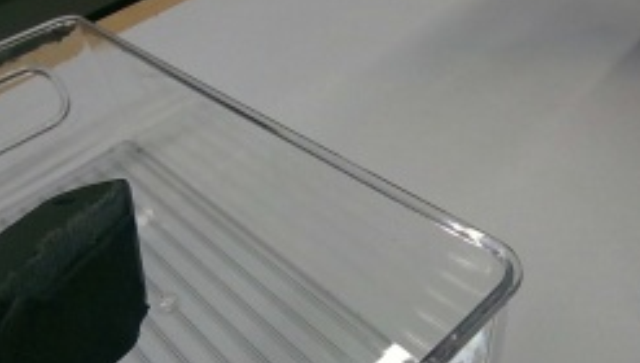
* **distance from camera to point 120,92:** 31 centimetres
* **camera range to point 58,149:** 32 centimetres
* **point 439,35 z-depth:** 37 centimetres
